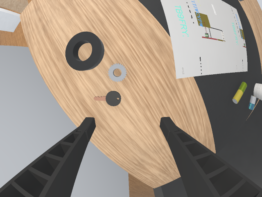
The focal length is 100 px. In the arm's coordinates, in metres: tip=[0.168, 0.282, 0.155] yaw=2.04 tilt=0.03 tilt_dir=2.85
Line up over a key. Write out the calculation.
Key: at (110, 98)
Spot straight below the gripper: (126, 99)
Gap right in the picture ~ -0.026 m
Gap up in the picture ~ 0.002 m
Picture right, in the arm's axes = (cos(yaw), sin(yaw)) = (cos(2.04), sin(2.04)) = (-0.452, 0.892)
Picture up, in the arm's axes = (-sin(yaw), cos(yaw)) = (-0.892, -0.452)
Move = gap right * picture right + gap up * picture up = -0.026 * (-0.452, 0.892) + 0.002 * (-0.892, -0.452) = (0.010, -0.024) m
New position = tip + move = (0.168, 0.282) + (0.010, -0.024) = (0.178, 0.258) m
Length of the move = sqrt(0.010**2 + (-0.024)**2) = 0.026 m
Lined up before moving (within 0.02 m)? 0.026 >= 0.02, so no
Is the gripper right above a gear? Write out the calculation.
Gear: at (112, 72)
Spot straight below the gripper: (126, 99)
Gap right in the picture ~ -0.021 m
Gap up in the picture ~ 0.044 m
Picture right, in the arm's axes = (cos(yaw), sin(yaw)) = (cos(2.04), sin(2.04)) = (-0.452, 0.892)
Picture up, in the arm's axes = (-sin(yaw), cos(yaw)) = (-0.892, -0.452)
Move = gap right * picture right + gap up * picture up = -0.021 * (-0.452, 0.892) + 0.044 * (-0.892, -0.452) = (-0.030, -0.039) m
New position = tip + move = (0.168, 0.282) + (-0.030, -0.039) = (0.138, 0.243) m
Length of the move = sqrt((-0.030)**2 + (-0.039)**2) = 0.049 m
Lined up (within 0.02 m)? 0.049 >= 0.02, so no
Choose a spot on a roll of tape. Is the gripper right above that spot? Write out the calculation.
Roll of tape: at (76, 47)
Spot straight below the gripper: (126, 99)
Gap right in the picture ~ -0.079 m
Gap up in the picture ~ 0.088 m
Picture right, in the arm's axes = (cos(yaw), sin(yaw)) = (cos(2.04), sin(2.04)) = (-0.452, 0.892)
Picture up, in the arm's axes = (-sin(yaw), cos(yaw)) = (-0.892, -0.452)
Move = gap right * picture right + gap up * picture up = -0.079 * (-0.452, 0.892) + 0.088 * (-0.892, -0.452) = (-0.043, -0.110) m
New position = tip + move = (0.168, 0.282) + (-0.043, -0.110) = (0.125, 0.172) m
Length of the move = sqrt((-0.043)**2 + (-0.110)**2) = 0.118 m
Lined up (within 0.02 m)? 0.118 >= 0.02, so no
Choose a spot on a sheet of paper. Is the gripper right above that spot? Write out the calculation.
Sheet of paper: at (205, 37)
Spot straight below the gripper: (126, 99)
Gap right in the picture ~ 0.155 m
Gap up in the picture ~ 0.127 m
Picture right, in the arm's axes = (cos(yaw), sin(yaw)) = (cos(2.04), sin(2.04)) = (-0.452, 0.892)
Picture up, in the arm's axes = (-sin(yaw), cos(yaw)) = (-0.892, -0.452)
Move = gap right * picture right + gap up * picture up = 0.155 * (-0.452, 0.892) + 0.127 * (-0.892, -0.452) = (-0.183, 0.081) m
New position = tip + move = (0.168, 0.282) + (-0.183, 0.081) = (-0.015, 0.363) m
Length of the move = sqrt((-0.183)**2 + 0.081**2) = 0.200 m
Lined up (within 0.02 m)? 0.200 >= 0.02, so no
